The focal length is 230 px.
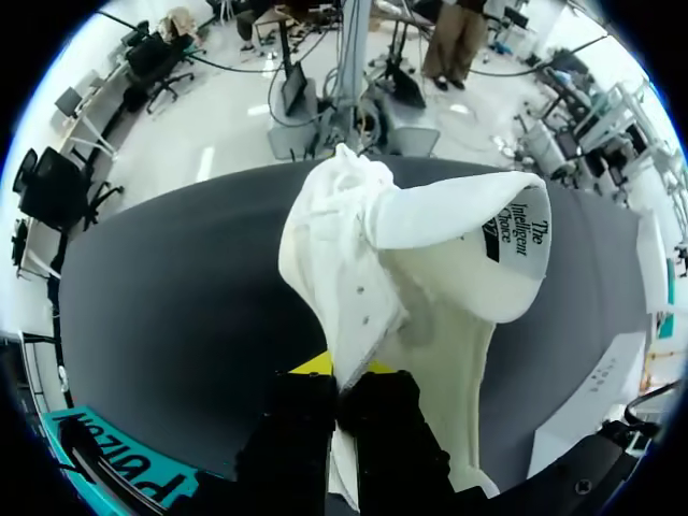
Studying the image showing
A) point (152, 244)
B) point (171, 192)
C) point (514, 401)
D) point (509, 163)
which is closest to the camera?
point (514, 401)

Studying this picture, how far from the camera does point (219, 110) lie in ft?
4.18

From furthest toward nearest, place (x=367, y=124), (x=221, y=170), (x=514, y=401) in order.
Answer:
1. (x=221, y=170)
2. (x=367, y=124)
3. (x=514, y=401)

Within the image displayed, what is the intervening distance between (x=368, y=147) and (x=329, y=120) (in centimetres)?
22.7

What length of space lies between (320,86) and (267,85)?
699 mm

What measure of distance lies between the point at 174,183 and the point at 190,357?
1438 mm

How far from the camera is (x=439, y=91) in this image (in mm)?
1393

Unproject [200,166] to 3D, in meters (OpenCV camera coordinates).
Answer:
(-0.907, -0.616, 1.123)

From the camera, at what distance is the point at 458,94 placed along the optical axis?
1418mm

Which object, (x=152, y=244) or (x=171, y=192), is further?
(x=171, y=192)

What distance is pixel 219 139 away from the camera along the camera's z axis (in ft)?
3.87

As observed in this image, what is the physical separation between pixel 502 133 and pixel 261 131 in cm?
184.8

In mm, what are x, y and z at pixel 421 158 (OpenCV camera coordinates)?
(102, -139, 264)

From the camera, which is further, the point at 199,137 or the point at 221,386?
the point at 199,137

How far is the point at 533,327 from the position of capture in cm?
21.3

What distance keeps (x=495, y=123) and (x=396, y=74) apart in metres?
1.24

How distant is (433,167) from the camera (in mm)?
261

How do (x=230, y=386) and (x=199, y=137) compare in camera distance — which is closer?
(x=230, y=386)

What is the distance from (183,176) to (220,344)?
1.43 meters

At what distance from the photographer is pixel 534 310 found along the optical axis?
21.8cm

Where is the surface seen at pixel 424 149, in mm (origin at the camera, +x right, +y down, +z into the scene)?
(387, -556, 961)

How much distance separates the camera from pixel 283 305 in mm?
213

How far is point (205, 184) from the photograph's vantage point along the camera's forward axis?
0.814ft
